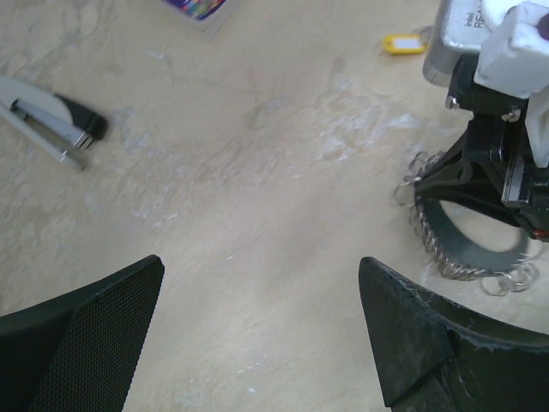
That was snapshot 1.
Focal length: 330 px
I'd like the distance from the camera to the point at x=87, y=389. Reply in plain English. The camera is 3.5 inches from the point at x=87, y=389.
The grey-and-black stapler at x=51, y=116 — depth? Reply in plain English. The camera is 13.8 inches from the grey-and-black stapler at x=51, y=116.
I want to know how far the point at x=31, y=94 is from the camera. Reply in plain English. The point at x=31, y=94 sits about 14.1 inches away.
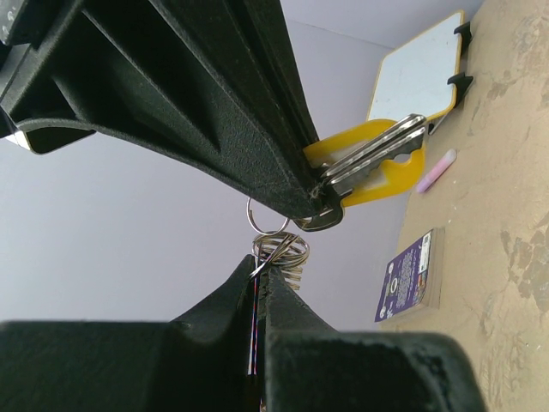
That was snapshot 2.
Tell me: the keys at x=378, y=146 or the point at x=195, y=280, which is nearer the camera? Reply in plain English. Should be the keys at x=378, y=146.
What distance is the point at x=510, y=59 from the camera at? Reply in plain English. 19.2 inches.
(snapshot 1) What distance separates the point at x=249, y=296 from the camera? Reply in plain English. 12.7 inches.
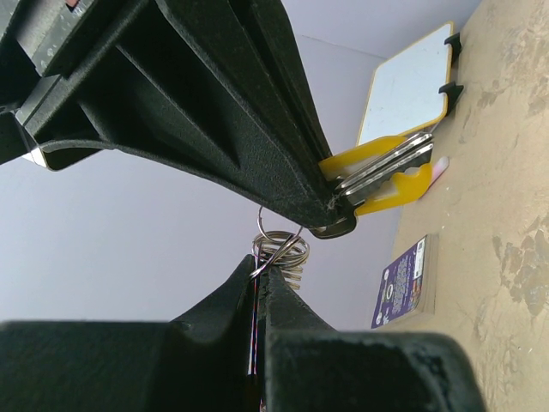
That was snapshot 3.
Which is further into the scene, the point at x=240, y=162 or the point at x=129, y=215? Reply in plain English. The point at x=129, y=215, by depth.
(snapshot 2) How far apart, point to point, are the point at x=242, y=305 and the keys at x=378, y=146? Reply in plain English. Around 2.3 inches.
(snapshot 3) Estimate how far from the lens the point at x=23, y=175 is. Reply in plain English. I'd estimate 29.8 inches.
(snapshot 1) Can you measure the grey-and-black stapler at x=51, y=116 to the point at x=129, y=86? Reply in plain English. Straight line: 3.4 inches.
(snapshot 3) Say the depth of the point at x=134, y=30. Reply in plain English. 3.4 inches.
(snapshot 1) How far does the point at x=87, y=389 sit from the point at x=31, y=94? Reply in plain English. Somewhere around 15.3 inches.
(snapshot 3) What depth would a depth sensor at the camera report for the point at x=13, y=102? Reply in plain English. About 4.6 inches.
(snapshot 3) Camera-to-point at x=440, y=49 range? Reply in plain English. Close to 27.9 inches.
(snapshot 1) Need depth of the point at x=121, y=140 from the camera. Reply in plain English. Estimated at 14.4 inches.
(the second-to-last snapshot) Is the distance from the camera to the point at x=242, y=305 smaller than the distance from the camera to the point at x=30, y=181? yes
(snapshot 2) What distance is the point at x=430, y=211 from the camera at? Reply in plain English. Close to 24.4 inches.
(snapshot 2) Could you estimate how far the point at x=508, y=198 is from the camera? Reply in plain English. Maybe 15.5 inches.
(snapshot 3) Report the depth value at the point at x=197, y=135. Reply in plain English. Roughly 4.3 inches from the viewpoint.
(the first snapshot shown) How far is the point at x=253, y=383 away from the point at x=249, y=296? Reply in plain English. roughly 3.1 inches
